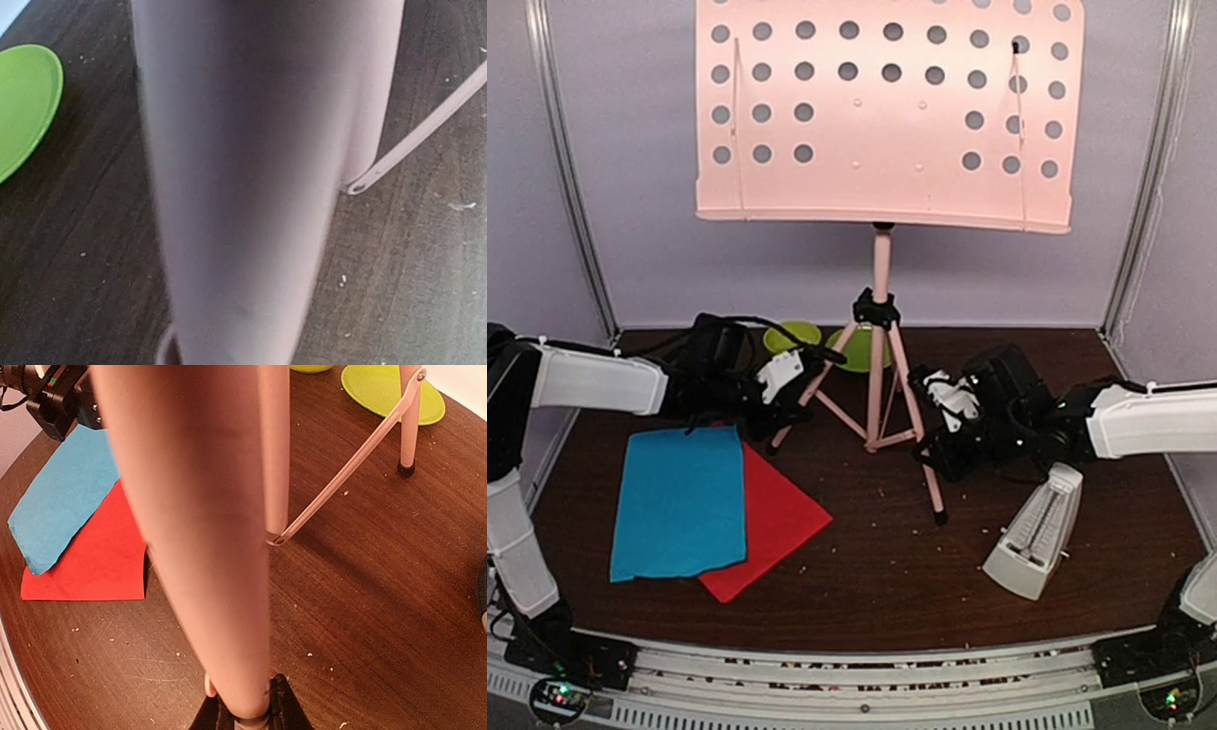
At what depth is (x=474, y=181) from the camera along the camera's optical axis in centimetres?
20.0

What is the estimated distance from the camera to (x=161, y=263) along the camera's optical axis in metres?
0.210

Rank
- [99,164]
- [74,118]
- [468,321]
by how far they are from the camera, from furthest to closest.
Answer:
[74,118]
[99,164]
[468,321]

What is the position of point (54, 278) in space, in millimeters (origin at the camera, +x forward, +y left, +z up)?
(216, 115, -59)

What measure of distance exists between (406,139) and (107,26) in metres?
0.263

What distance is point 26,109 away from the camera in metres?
0.278

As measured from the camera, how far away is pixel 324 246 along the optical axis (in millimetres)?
200

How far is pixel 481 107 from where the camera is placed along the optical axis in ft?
0.722

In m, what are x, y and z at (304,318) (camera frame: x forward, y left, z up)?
(0.184, -0.030, -0.067)

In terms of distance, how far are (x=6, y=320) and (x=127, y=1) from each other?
28.7 cm

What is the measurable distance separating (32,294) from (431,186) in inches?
9.70

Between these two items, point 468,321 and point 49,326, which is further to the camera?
point 49,326

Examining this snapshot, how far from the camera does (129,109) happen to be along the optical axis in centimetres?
26.4

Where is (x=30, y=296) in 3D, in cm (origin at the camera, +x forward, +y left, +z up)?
(21.3, 13.1, -7.2)

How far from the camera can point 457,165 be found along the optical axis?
207mm

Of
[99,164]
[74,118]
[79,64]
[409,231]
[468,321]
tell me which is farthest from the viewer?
[79,64]

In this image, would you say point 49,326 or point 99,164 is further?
point 99,164

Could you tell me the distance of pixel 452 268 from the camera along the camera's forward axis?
0.182 metres

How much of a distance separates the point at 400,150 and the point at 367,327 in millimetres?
102

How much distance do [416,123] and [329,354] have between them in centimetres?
14.2

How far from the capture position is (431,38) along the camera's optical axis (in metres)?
0.251

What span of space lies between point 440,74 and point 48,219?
279mm

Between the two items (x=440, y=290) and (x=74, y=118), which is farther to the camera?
(x=74, y=118)
